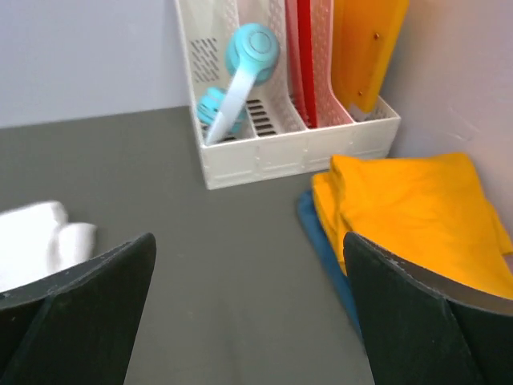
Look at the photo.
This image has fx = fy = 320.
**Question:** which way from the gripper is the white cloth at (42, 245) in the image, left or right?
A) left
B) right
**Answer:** A

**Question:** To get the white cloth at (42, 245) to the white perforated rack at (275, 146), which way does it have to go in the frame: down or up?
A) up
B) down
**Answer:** A

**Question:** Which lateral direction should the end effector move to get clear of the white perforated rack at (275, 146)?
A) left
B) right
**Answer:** A

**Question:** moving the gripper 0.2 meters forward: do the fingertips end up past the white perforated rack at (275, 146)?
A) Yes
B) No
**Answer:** B

